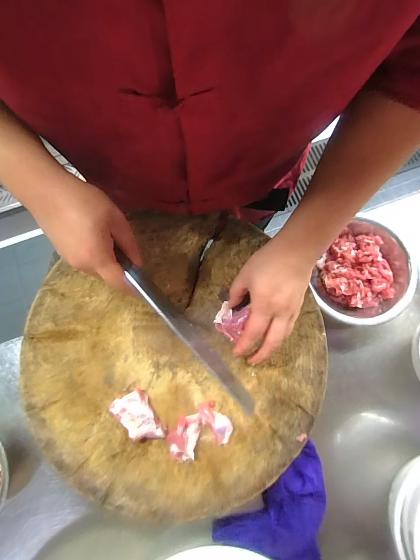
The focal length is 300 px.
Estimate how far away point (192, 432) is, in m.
0.38
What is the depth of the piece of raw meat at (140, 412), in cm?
38.7
